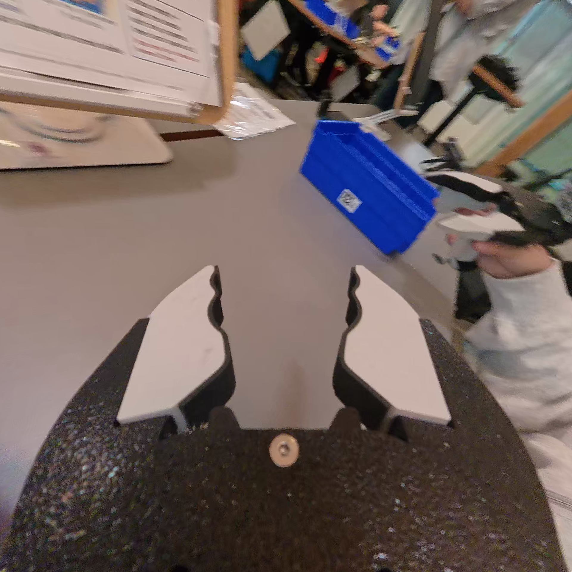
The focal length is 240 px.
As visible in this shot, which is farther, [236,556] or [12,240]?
[12,240]

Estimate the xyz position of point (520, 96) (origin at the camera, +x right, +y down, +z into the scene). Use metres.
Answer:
(4.207, -3.390, 4.303)

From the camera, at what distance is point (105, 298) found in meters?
0.22

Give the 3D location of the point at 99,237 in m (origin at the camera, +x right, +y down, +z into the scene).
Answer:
(-0.196, -0.051, 0.253)

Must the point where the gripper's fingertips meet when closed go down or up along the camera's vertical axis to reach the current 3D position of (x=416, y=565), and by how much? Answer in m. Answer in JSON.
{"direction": "down", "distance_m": 0.053}

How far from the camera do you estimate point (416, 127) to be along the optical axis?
4.94m

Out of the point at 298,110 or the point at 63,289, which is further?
the point at 298,110

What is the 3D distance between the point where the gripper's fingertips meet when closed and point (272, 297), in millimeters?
172

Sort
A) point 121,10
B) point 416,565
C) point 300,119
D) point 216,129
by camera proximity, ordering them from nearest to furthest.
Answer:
point 416,565
point 121,10
point 216,129
point 300,119

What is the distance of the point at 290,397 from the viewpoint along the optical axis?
0.25 metres

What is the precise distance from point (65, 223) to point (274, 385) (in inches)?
10.68

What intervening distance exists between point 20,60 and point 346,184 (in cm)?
43.6

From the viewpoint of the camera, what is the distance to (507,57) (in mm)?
4286

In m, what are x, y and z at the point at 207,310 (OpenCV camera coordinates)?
(-0.030, 0.009, 0.092)

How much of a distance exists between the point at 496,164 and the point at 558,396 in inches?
147.17

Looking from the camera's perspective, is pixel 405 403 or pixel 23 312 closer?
pixel 405 403

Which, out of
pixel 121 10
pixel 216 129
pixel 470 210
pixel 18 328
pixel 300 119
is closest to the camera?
pixel 18 328

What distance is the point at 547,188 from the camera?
4.08m

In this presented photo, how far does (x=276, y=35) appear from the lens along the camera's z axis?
255.6cm

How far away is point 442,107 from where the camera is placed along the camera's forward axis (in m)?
4.60

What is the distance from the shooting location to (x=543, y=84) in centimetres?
405.8

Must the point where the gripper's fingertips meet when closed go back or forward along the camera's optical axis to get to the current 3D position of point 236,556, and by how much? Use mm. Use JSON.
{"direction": "back", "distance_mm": 106}

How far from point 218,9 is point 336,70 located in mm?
4653

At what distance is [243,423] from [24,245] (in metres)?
0.26

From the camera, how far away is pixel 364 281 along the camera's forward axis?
10.9cm

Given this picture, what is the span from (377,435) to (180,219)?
1.077ft

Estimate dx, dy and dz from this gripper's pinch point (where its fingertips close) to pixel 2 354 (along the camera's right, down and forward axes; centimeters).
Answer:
(-20.6, 6.0, 3.2)
